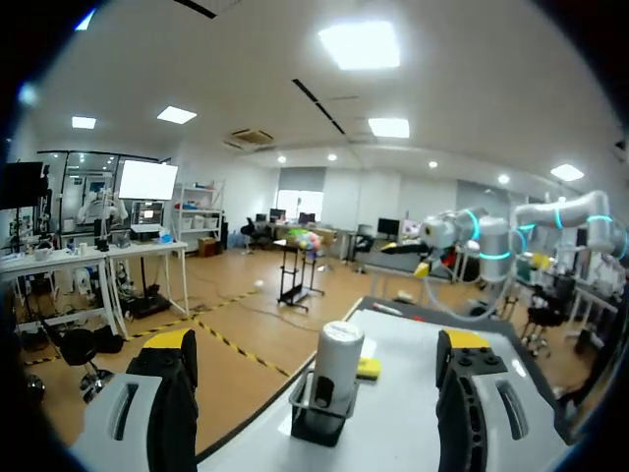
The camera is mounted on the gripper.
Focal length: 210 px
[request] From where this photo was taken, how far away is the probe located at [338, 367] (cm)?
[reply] 19 cm.
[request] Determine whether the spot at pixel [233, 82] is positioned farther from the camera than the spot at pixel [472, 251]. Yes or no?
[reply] No.
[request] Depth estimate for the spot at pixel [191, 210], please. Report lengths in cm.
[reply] 380 cm.
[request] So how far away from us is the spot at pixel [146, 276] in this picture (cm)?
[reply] 242 cm.
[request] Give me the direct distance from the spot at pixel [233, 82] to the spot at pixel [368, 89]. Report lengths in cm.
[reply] 163 cm.
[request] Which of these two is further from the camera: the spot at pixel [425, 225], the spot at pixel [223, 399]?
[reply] The spot at pixel [223, 399].
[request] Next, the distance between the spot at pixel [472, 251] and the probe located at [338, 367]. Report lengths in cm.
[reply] 477 cm.
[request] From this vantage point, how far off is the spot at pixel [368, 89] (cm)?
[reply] 194 cm.
